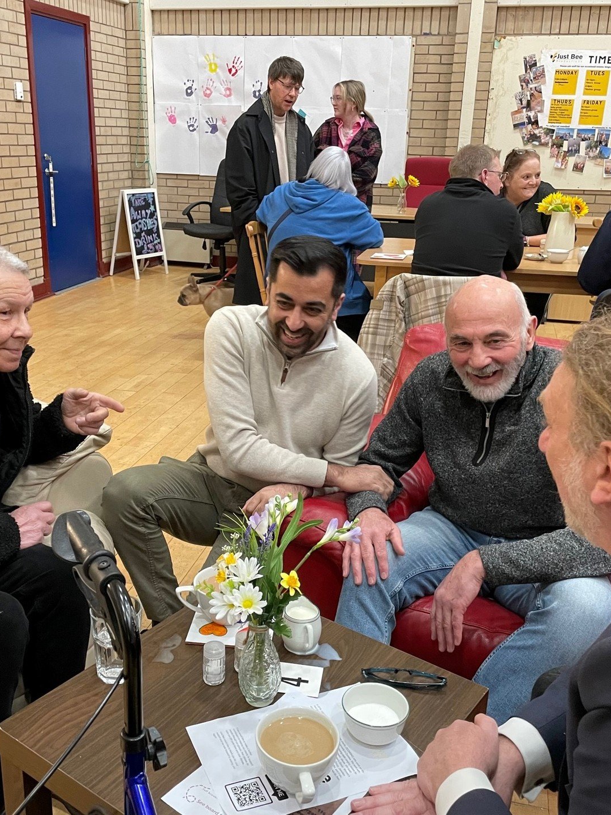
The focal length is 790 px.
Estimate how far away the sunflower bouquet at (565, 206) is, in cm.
400.4
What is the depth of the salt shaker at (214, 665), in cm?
140.6
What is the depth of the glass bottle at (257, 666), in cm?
134.9
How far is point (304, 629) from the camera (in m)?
1.499
